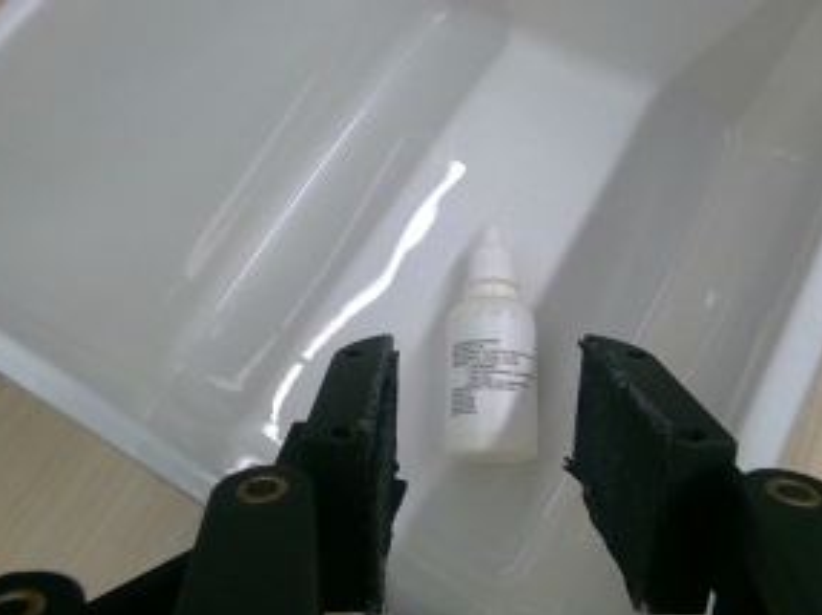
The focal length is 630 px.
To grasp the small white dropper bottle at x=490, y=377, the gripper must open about 32 mm.
